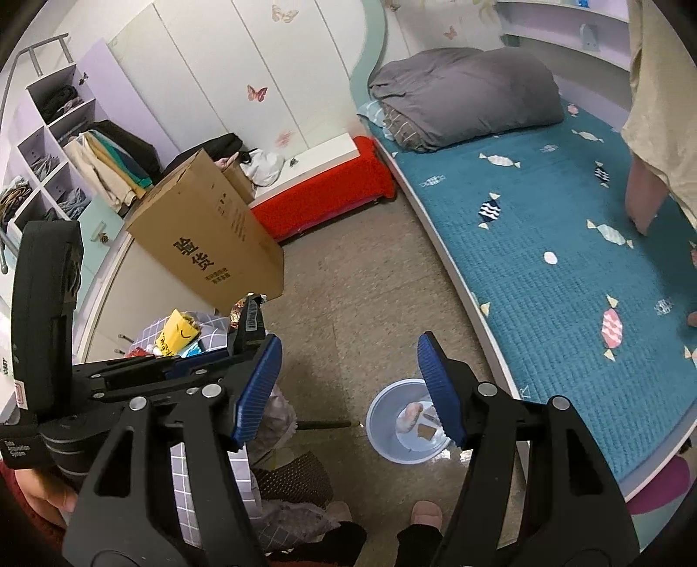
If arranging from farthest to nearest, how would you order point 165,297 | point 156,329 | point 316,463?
1. point 165,297
2. point 316,463
3. point 156,329

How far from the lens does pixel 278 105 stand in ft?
4.374

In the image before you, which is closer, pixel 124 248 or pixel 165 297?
pixel 124 248

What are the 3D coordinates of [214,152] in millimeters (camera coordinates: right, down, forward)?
(-738, -631, 1229)

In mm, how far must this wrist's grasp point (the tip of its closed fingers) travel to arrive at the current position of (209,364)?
85

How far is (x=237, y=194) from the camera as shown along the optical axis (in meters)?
1.287

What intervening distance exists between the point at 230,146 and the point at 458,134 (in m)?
1.182

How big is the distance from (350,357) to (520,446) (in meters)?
0.774

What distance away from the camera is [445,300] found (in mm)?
1076

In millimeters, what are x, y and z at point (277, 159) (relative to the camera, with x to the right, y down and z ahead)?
(-438, -658, 1487)

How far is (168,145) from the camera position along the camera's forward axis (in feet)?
4.140

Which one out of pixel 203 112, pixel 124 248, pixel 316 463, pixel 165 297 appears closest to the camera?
pixel 316 463

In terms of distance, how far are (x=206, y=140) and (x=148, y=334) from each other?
133.3 centimetres

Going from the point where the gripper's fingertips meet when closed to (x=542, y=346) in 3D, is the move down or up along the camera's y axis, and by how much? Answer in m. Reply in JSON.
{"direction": "down", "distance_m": 0.130}

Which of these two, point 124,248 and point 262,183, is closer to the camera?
point 124,248

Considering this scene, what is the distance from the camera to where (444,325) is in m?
1.014

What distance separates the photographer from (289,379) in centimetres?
111.6

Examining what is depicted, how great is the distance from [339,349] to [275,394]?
0.706m

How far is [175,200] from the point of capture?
0.904 metres

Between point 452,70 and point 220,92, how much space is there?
49.11 inches

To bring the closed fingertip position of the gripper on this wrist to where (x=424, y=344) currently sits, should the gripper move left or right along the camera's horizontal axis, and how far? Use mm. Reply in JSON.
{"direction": "right", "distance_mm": 32}

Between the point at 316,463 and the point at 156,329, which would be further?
the point at 316,463

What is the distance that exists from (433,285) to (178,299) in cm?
128.0

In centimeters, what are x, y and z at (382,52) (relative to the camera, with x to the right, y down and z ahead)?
(18.2, -123.8, 116.2)

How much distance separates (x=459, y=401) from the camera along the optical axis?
0.237ft

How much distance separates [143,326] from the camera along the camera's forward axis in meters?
0.916

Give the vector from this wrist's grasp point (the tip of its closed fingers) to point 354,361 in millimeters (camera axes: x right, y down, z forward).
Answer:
(17, 347, 936)
